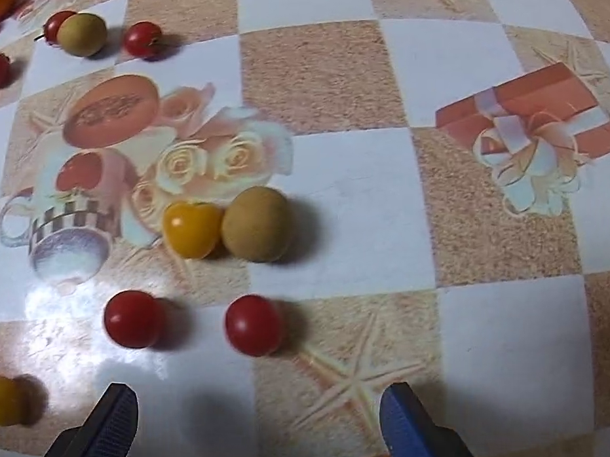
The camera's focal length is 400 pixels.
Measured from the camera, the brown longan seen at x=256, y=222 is 12.4 cm away.
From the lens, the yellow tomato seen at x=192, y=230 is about 13.1 cm away.
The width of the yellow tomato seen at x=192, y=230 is 2.0 cm.
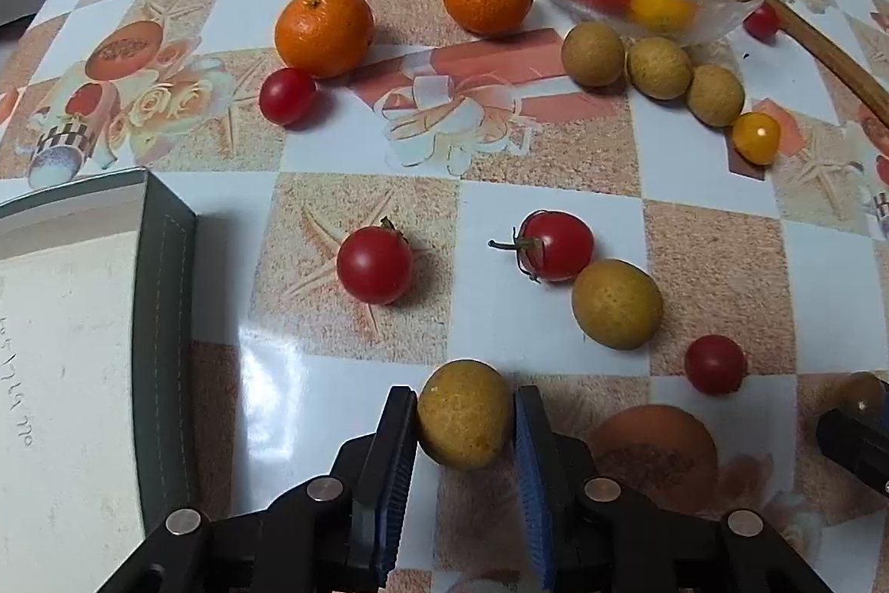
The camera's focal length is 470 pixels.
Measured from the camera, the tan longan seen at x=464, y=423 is 10.4 cm away.
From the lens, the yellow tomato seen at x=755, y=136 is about 15.5 cm away.
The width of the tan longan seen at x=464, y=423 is 2.3 cm.
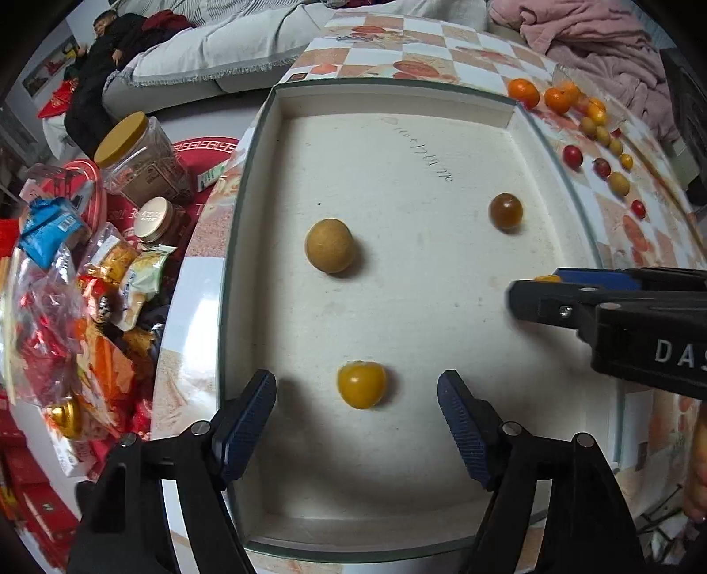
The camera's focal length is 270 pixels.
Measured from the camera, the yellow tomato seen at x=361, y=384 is 10.9 cm away.
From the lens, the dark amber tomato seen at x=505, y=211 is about 13.7 cm away.
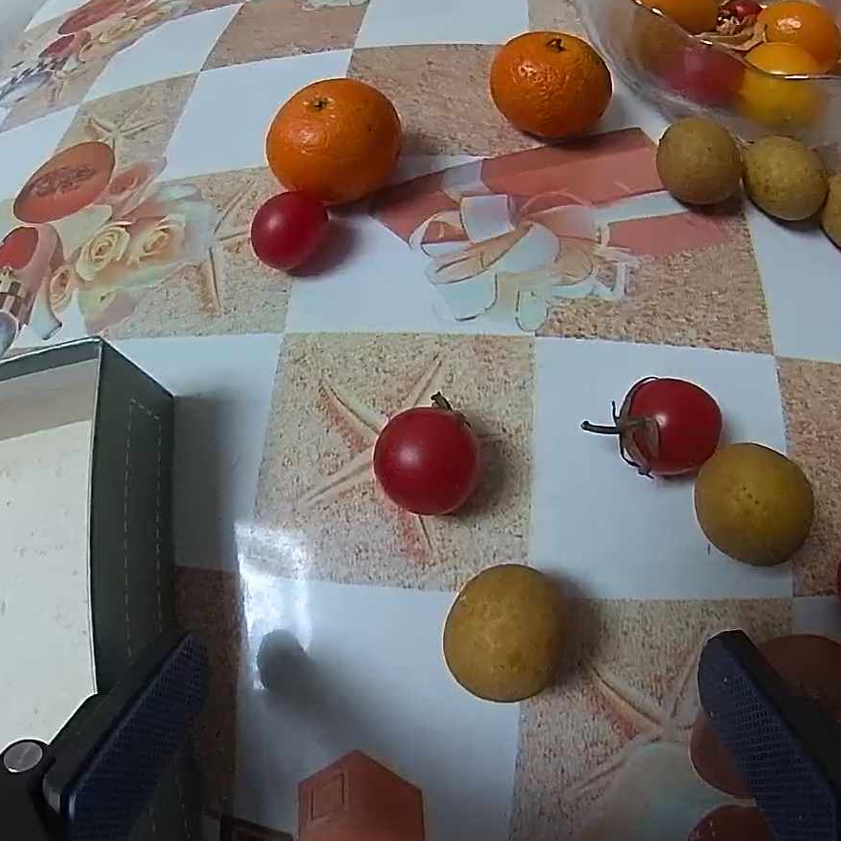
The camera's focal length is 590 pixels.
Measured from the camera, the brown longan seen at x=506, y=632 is 10.3 cm away.
